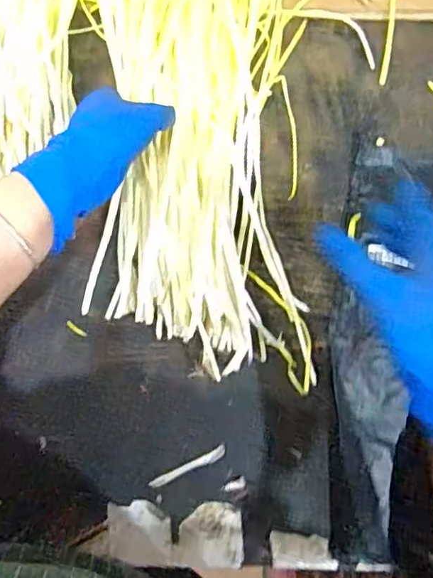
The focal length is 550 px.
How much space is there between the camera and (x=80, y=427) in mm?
474

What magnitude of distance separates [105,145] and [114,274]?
14.5 centimetres

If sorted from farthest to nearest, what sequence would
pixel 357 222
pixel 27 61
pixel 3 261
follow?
pixel 357 222, pixel 27 61, pixel 3 261

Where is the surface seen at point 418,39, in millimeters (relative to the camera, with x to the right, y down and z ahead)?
(198, -248, 552)

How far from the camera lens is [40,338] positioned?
474mm

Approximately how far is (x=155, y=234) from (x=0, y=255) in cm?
16.8

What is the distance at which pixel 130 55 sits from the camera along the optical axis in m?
0.49

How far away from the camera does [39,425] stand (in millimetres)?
468

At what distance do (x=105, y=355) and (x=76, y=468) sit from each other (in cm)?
9.4

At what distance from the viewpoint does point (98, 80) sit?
0.51m

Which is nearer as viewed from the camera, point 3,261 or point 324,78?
point 3,261

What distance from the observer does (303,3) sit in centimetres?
53.6

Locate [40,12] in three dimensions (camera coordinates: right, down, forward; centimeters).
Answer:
(-15.9, -24.9, 46.3)

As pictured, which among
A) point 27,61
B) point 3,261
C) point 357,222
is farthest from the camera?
point 357,222

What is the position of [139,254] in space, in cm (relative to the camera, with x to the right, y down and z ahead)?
(-6.8, -3.1, 47.3)

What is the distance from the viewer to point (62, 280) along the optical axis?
1.571ft

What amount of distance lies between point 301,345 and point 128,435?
0.16 m

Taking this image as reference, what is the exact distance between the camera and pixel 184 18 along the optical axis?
1.590 ft

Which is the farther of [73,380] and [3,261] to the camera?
[73,380]

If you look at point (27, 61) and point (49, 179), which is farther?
point (27, 61)

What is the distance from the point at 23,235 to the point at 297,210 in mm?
270

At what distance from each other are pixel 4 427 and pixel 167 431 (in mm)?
137

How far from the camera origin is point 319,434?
49.2 centimetres
